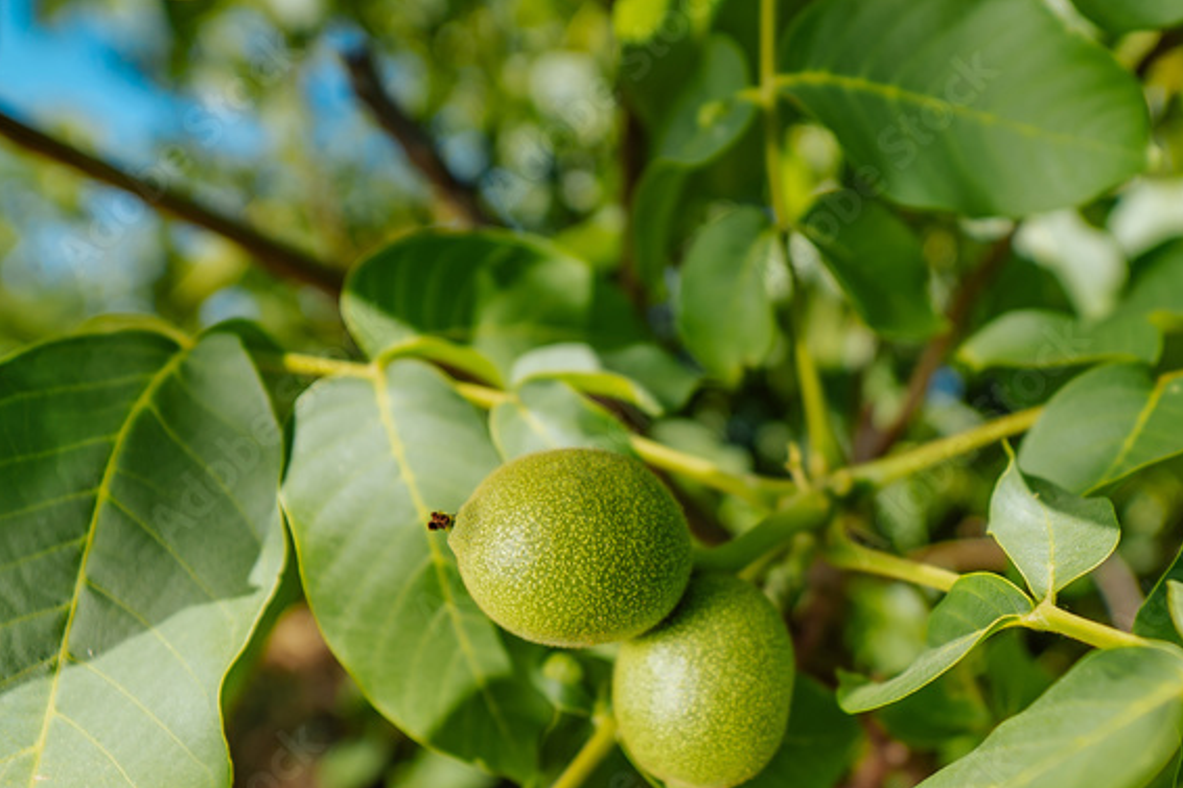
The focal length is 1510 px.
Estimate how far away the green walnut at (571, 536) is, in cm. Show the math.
Endpoints: (448, 543), (692, 543)
True size ≈ 3.8 cm
Apparent size = 692 - 448 = 244 px
Distance = focal length * true size / apparent size = 1510 * 3.8 / 244 = 23.5 cm
